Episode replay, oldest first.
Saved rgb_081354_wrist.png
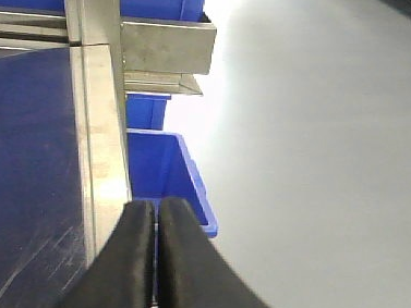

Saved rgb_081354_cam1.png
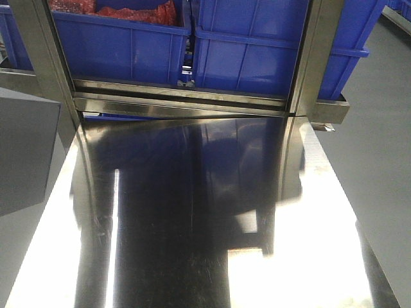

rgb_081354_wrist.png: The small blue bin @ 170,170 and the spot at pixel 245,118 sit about 0.90 metres from each other.
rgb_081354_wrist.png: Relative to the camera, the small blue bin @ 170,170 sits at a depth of 1.27 metres.
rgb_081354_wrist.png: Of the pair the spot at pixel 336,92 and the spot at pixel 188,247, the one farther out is the spot at pixel 336,92.
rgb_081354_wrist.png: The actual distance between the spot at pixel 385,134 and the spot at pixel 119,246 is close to 2.05 metres.
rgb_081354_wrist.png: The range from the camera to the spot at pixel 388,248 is 1.53 metres.
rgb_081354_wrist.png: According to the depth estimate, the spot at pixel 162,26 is 0.71 metres from the camera.
